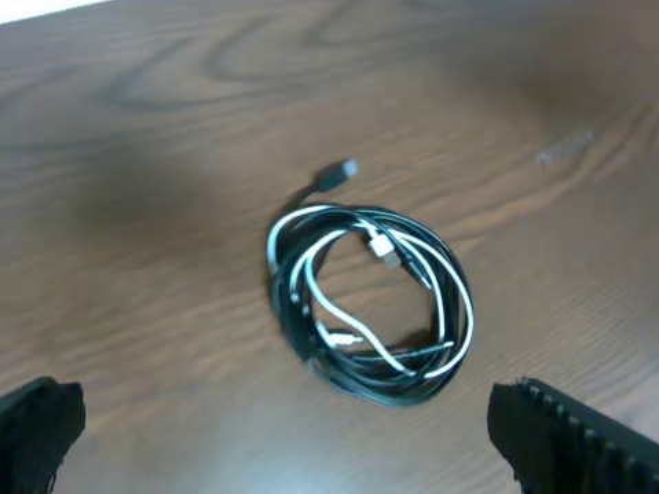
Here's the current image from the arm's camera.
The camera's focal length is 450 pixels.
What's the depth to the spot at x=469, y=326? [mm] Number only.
348

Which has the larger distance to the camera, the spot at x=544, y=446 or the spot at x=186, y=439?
spot at x=186, y=439

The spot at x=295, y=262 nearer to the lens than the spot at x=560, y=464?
no

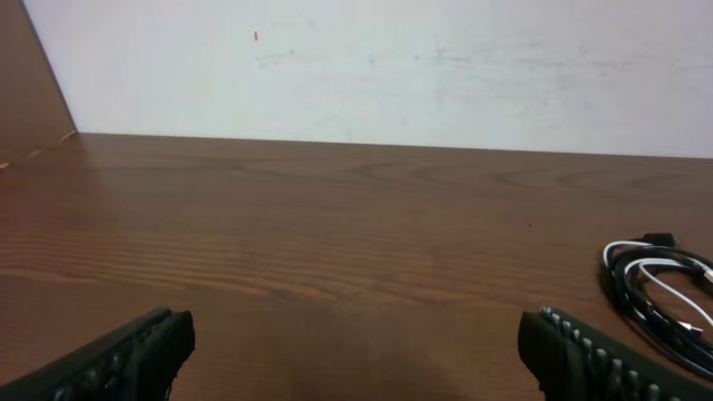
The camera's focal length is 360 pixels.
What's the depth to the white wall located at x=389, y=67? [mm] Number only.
556

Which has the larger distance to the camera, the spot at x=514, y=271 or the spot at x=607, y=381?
spot at x=514, y=271

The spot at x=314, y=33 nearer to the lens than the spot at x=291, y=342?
no

